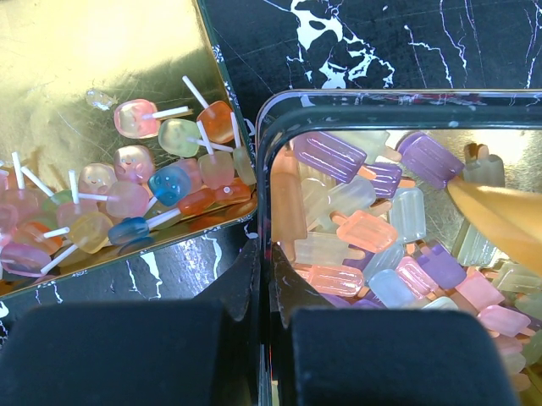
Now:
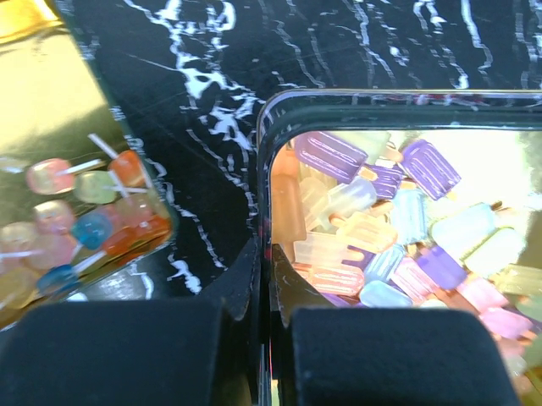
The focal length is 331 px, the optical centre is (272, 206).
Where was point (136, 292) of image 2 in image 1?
[204, 257]
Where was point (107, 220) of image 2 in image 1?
[186, 176]
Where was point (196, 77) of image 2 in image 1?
[310, 22]
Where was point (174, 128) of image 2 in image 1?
[274, 82]
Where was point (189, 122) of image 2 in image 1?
[293, 76]
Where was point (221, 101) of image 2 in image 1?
[334, 55]
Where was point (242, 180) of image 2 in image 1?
hidden
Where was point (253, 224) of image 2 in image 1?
hidden
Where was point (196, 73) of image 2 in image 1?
[311, 17]
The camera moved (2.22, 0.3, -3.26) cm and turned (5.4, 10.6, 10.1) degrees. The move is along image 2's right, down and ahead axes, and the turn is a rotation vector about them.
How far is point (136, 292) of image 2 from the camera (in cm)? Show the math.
Match in image 1: (204, 257)
Lens distortion: small
Without the rotation = (204, 257) rotated by (-5.4, -10.6, -10.1) degrees = (149, 311)
Shift in y = 311 - 292 = 19 px
Pixels from centre = 311 - 206 = 105 px
Depth = (focal length · move down - pixels from centre · move ahead) / shift = (331 · 0.3 - 105 · (-3.26)) / 19 = (99.3 - (-342.3)) / 19 = 441.6 / 19 = 23.2 cm
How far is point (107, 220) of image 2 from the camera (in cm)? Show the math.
Match in image 1: (186, 176)
Lens distortion: small
Without the rotation = (186, 176) rotated by (-5.4, -10.6, -10.1) degrees = (116, 228)
Shift in x = 116 - 107 = 9 px, too small to triangulate
Estimated depth ≈ 20.9 cm
